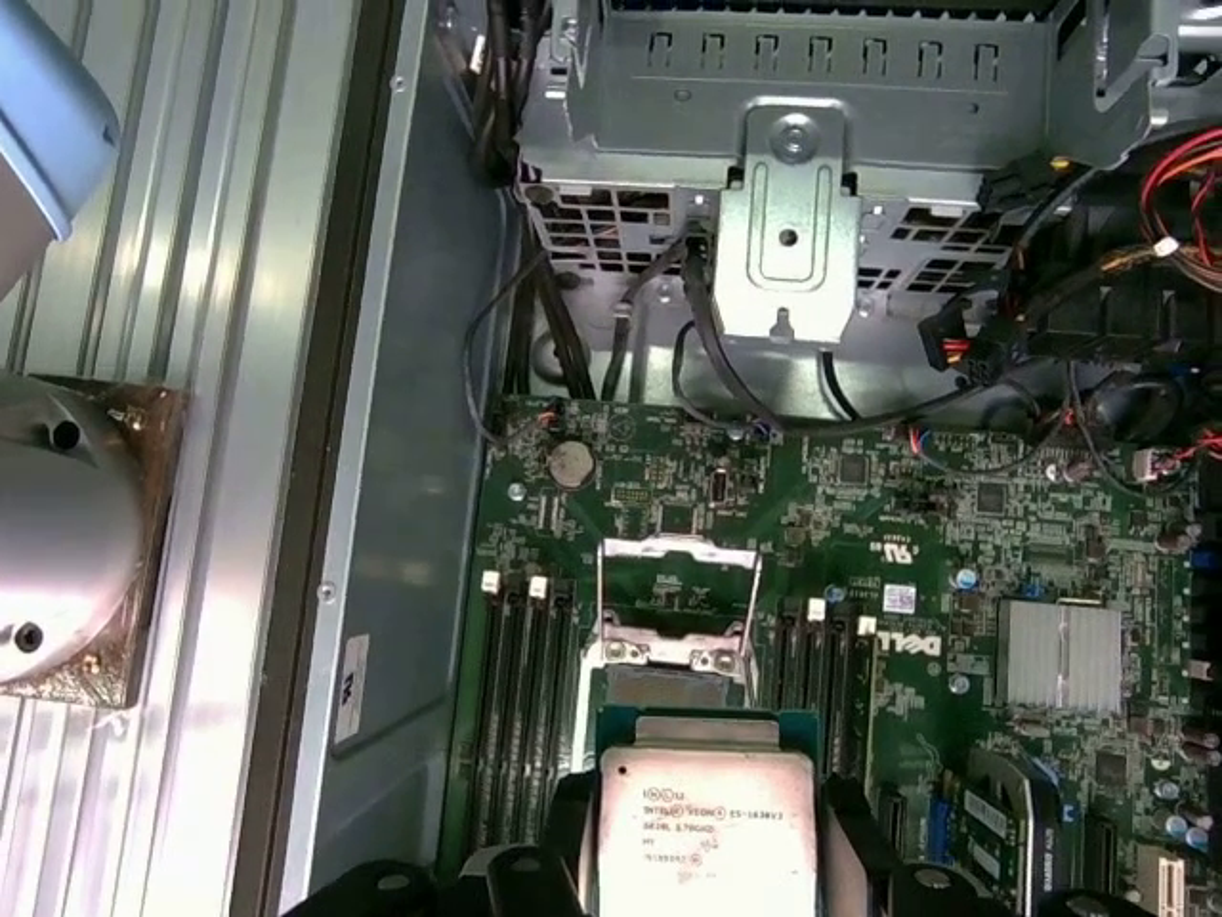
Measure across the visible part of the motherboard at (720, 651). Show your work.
True size ≈ 30.5 cm
Edges: (462, 636), (1192, 680)
Size in the image = √((1192 - 462)² + (680 - 636)²) = 731 px
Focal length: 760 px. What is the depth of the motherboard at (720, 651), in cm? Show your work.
Distance from the camera = focal length × true size / size in the image = 760 × 30.5 / 731 = 31.7 cm
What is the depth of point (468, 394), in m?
0.308
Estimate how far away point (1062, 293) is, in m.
0.249
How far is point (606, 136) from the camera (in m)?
0.269
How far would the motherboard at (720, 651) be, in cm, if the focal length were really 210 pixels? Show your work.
Distance from the camera = focal length × true size / size in the image = 210 × 30.5 / 731 = 8.8 cm
